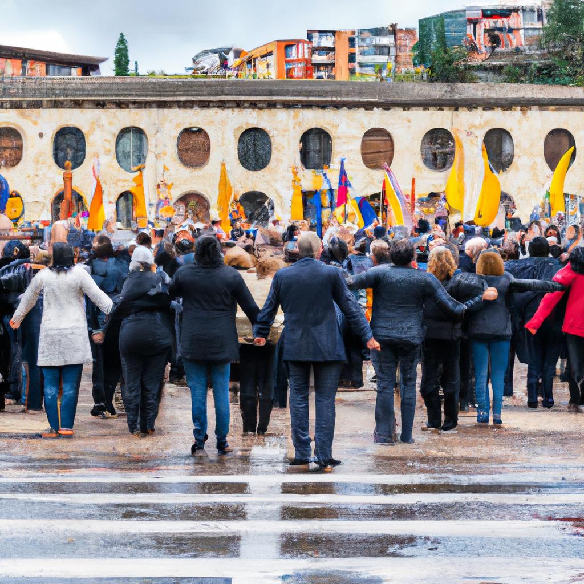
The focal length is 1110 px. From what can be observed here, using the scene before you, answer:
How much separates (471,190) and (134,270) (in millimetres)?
27150

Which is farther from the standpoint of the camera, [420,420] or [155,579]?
[420,420]

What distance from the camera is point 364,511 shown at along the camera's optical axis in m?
6.88

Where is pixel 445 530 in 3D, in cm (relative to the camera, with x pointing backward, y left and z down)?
(-634, -87, 136)

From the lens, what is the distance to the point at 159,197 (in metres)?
37.3

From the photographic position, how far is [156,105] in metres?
37.3

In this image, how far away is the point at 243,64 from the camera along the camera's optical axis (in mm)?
72375

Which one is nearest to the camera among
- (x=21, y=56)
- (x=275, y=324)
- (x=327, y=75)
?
(x=275, y=324)

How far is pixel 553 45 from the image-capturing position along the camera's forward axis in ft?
176

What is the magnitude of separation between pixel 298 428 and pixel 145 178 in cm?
2957

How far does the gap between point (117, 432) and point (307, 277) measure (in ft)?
9.88

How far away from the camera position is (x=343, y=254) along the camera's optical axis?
1209 cm

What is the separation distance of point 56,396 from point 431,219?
92.9 feet

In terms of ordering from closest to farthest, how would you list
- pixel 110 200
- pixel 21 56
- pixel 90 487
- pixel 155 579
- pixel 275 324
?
pixel 155 579 → pixel 90 487 → pixel 275 324 → pixel 110 200 → pixel 21 56

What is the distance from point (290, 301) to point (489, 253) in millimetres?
3132

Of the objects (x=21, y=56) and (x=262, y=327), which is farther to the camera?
(x=21, y=56)

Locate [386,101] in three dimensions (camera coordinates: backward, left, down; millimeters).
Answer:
(-37844, -3223, -6456)

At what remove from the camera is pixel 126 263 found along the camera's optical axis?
12.2 meters

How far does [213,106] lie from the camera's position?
37469 millimetres

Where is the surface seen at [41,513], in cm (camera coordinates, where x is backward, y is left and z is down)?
(-675, 152, 134)

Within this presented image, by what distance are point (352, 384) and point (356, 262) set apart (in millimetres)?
3295

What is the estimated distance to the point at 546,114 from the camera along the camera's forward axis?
126 ft

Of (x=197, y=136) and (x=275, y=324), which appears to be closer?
(x=275, y=324)
